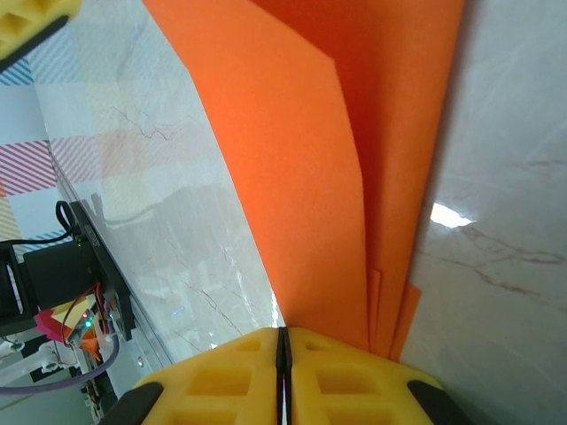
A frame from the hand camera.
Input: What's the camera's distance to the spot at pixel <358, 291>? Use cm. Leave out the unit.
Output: 7
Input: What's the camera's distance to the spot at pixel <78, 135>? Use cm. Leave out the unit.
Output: 30
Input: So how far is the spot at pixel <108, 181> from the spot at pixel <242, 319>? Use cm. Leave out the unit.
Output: 18
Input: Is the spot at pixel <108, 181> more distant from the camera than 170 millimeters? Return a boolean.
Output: True
